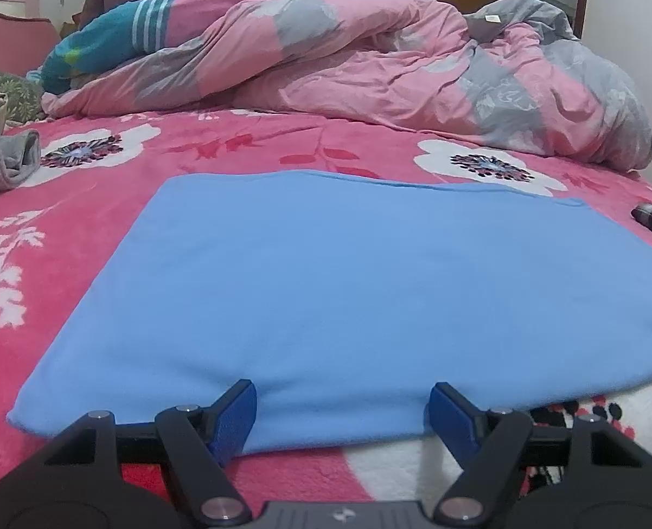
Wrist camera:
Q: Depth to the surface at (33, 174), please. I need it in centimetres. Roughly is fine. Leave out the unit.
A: 40
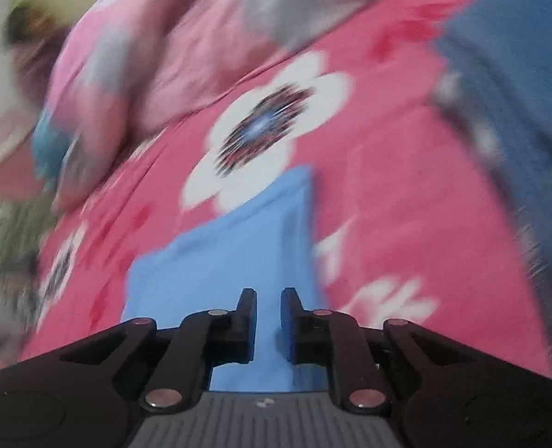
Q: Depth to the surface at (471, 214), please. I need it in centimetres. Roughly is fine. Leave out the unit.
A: 16
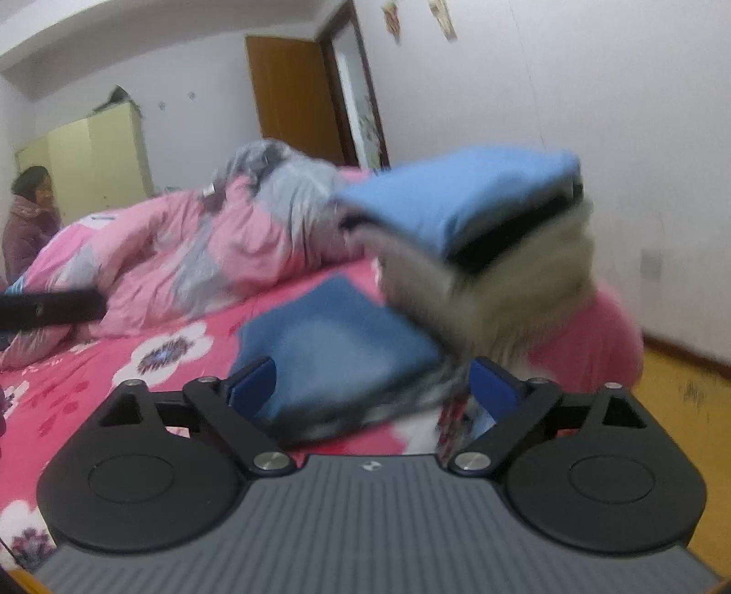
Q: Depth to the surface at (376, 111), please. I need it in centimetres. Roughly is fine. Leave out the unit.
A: 215
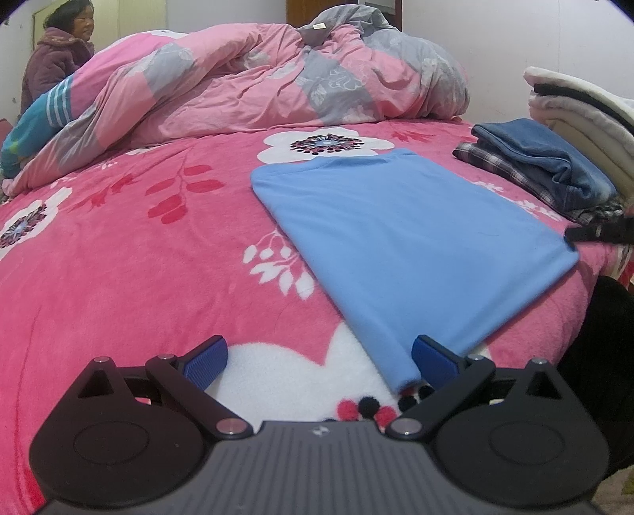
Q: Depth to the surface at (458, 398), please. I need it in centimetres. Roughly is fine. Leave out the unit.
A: 7
